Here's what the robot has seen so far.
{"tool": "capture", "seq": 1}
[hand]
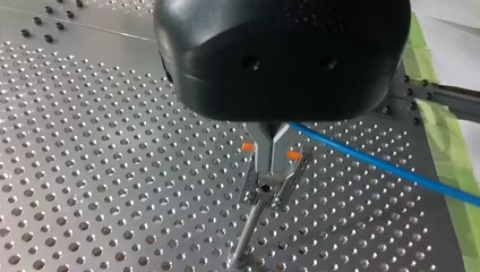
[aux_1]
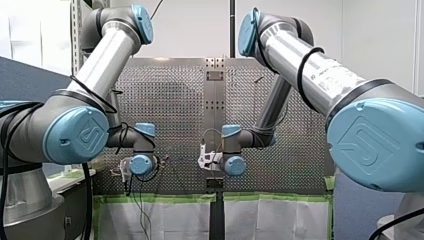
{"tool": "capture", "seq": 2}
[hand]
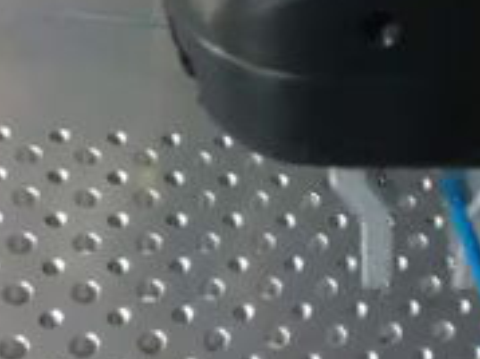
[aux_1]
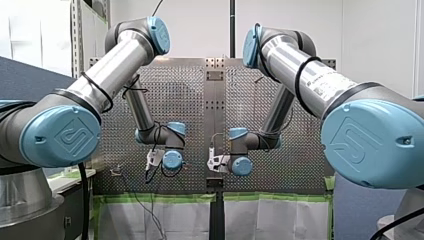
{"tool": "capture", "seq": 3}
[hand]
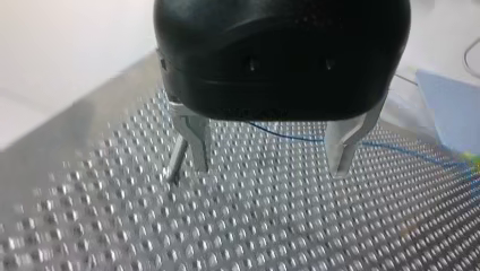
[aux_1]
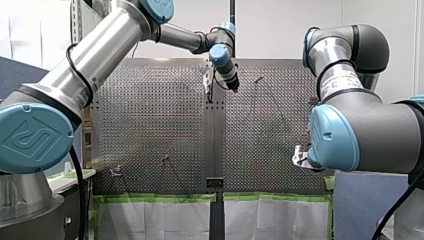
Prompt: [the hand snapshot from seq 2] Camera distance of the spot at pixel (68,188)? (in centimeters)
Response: 30.1 centimetres.

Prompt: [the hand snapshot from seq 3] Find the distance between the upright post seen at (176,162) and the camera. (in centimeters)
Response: 32.7 centimetres.

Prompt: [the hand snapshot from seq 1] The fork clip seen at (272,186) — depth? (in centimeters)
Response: 21.8 centimetres.

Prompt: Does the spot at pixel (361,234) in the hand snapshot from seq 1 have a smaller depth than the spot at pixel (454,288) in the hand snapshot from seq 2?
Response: No.

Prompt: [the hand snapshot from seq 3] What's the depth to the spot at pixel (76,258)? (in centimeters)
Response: 23.3 centimetres.

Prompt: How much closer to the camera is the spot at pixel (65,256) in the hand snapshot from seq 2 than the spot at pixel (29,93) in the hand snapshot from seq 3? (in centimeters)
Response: 112.2 centimetres.

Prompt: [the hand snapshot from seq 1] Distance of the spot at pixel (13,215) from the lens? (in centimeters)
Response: 30.3 centimetres.

